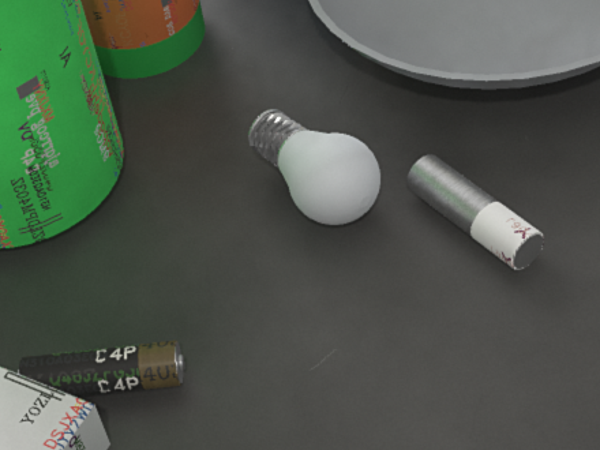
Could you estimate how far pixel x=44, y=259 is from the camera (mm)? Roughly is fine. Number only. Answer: 461
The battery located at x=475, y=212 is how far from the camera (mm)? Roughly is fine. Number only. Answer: 435
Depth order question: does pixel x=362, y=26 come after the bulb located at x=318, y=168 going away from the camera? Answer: yes
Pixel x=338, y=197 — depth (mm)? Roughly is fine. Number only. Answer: 435
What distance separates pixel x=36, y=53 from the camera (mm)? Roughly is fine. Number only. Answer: 412
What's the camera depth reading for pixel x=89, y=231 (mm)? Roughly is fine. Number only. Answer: 468
